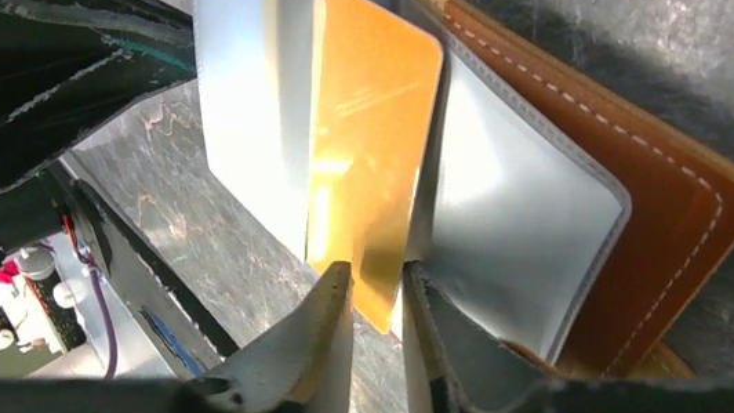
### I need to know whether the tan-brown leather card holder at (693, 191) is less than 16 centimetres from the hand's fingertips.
Yes.

